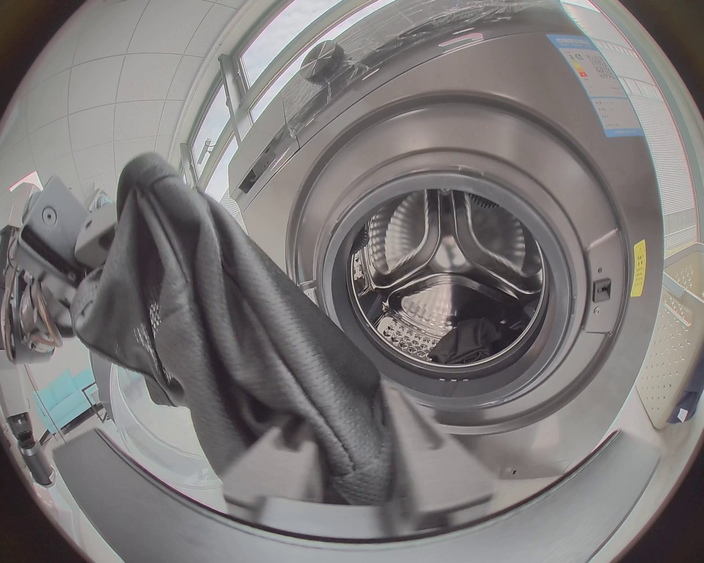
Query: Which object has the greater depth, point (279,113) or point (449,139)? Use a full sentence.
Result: Between point (279,113) and point (449,139), the one lying at greater depth is point (279,113).
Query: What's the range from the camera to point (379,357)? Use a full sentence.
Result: The distance between the camera and point (379,357) comes out to 0.325m.
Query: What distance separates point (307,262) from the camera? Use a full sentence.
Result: Point (307,262) is at a depth of 0.288m.
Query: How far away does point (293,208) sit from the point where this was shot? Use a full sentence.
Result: The camera sees point (293,208) at a depth of 0.254m.
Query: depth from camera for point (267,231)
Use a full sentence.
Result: Along the camera's viewing axis, point (267,231) is 0.306m out.
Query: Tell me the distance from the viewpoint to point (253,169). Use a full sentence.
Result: Point (253,169) appears at a camera distance of 0.259m.
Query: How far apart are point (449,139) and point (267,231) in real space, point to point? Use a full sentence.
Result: From point (449,139) to point (267,231) it is 0.293m.
